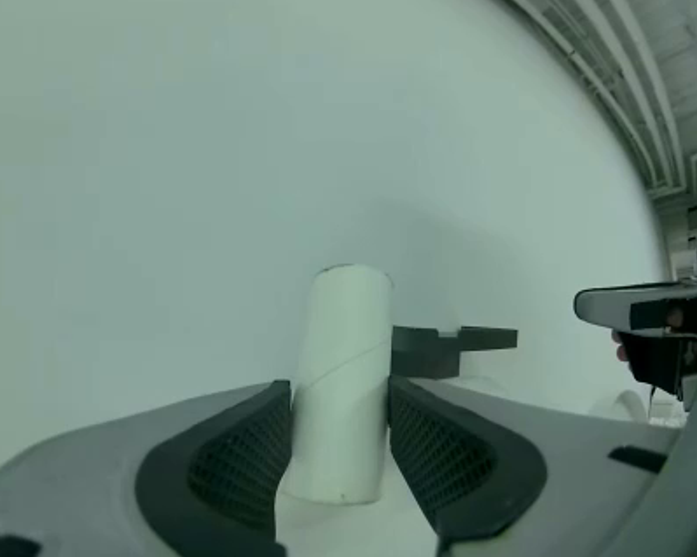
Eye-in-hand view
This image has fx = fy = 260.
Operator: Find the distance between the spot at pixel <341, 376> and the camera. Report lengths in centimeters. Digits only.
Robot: 11.4
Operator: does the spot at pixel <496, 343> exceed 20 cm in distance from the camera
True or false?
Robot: true
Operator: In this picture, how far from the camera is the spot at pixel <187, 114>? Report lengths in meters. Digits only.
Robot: 0.226
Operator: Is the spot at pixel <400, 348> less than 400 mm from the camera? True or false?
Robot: true
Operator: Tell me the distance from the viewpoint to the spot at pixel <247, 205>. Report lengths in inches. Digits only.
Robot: 9.9
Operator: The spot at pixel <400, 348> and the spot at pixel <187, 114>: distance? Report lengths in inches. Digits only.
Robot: 12.8
